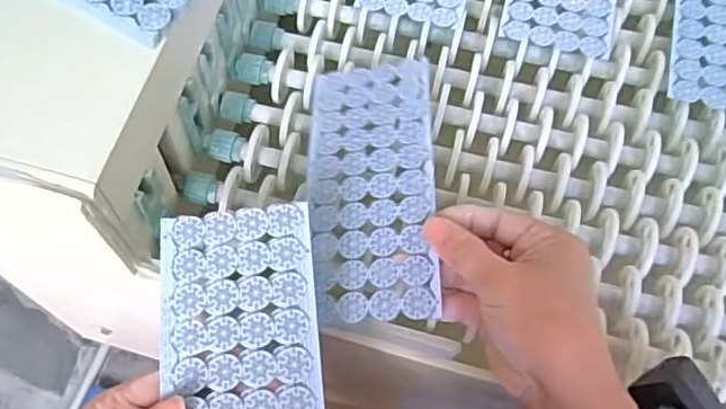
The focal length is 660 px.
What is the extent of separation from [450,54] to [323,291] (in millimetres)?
226

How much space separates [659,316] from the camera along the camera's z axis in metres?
0.42

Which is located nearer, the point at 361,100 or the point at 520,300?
the point at 520,300

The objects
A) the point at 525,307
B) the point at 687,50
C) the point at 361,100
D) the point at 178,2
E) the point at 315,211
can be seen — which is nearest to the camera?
the point at 525,307

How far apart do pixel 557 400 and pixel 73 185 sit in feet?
0.85

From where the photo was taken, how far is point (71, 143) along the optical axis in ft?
1.10

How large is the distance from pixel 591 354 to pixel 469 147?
19.3 cm

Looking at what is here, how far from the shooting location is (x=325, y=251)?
38.6 centimetres

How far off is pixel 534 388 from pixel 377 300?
0.299ft

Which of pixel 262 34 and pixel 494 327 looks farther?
pixel 262 34

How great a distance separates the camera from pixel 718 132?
18.83 inches

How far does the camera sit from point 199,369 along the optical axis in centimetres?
32.9

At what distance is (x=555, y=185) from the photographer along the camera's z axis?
0.46 meters

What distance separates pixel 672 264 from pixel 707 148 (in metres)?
0.10

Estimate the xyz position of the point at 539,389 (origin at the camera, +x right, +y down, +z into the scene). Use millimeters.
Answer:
(84, 90, 327)

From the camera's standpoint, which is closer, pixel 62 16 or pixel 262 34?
pixel 62 16

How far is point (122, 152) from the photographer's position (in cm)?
34.3

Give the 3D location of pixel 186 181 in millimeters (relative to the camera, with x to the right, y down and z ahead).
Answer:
(-123, -15, 445)

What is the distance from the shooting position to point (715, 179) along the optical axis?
46.7 centimetres

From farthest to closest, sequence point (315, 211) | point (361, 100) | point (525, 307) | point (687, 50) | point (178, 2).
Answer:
point (687, 50)
point (361, 100)
point (315, 211)
point (178, 2)
point (525, 307)

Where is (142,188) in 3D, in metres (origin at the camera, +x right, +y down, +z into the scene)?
(-0.132, -0.009, 0.382)

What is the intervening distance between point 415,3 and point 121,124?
0.26 m

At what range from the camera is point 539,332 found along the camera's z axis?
322mm
